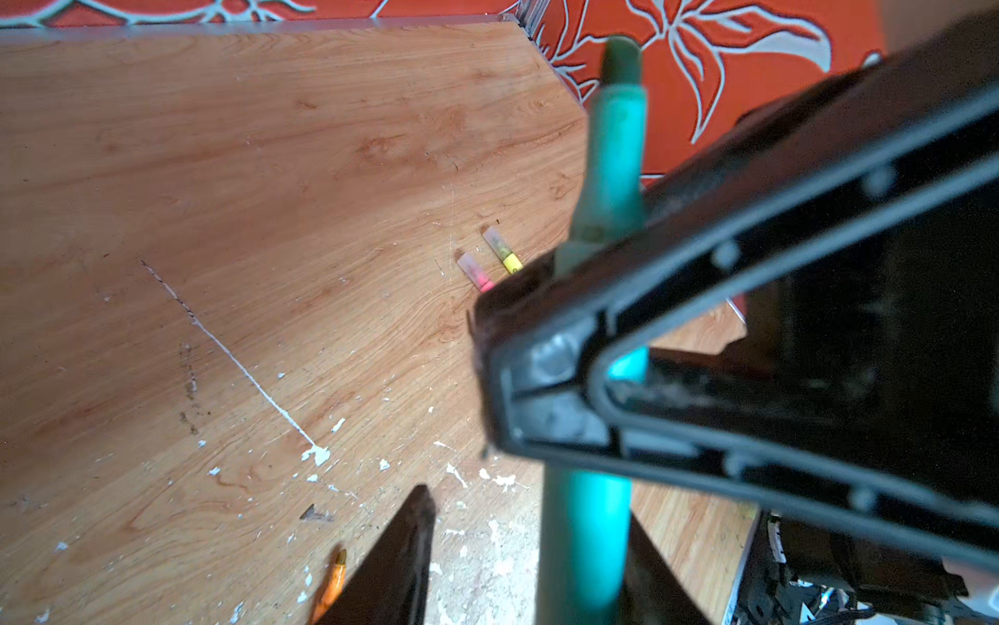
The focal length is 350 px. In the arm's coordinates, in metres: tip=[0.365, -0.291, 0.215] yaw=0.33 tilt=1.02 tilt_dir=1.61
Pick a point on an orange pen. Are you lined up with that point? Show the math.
Orange pen: pixel (338, 567)
Where the gripper would land, going straight down: (387, 504)
Gap right in the image ≈ -0.026 m
Gap up in the image ≈ -0.032 m
Image right, in the arm's axes = (cos(yaw), sin(yaw)) = (cos(0.33), sin(0.33)) = (0.946, 0.324)
Image up, in the arm's axes = (-sin(yaw), cos(yaw)) = (-0.324, 0.946)
Move = gap right × image right + gap up × image up = -0.026 × (0.946, 0.324) + (-0.032) × (-0.324, 0.946) = (-0.014, -0.039) m
Goal = tip + move = (0.365, -0.291) + (-0.014, -0.039) = (0.351, -0.330) m
Distance to move = √((-0.014)² + (-0.039)²) = 0.041 m
Lined up (within 0.02 m)? 0.041 ≥ 0.02, so no
